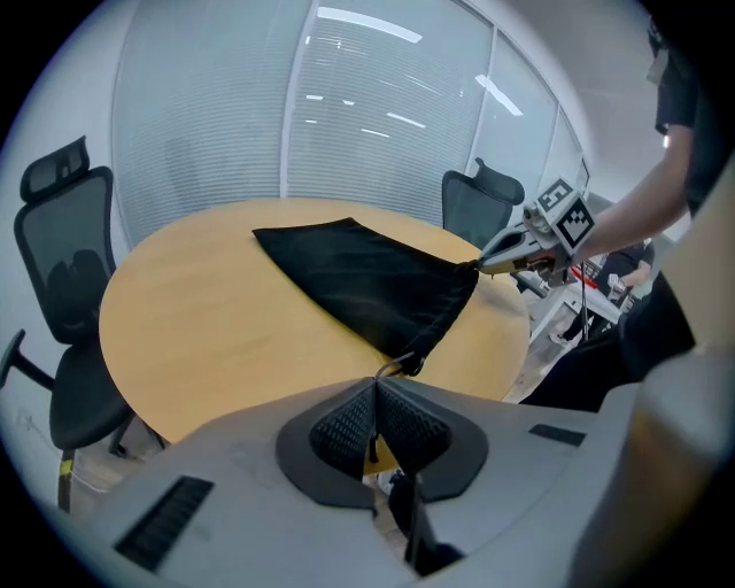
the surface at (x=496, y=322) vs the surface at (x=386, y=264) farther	The surface at (x=386, y=264)
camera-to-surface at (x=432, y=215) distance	1.09 m
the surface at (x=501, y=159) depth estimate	0.92 m
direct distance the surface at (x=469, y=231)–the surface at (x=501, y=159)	0.86 m
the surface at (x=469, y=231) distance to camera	0.79 m
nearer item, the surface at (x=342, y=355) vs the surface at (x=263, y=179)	The surface at (x=342, y=355)
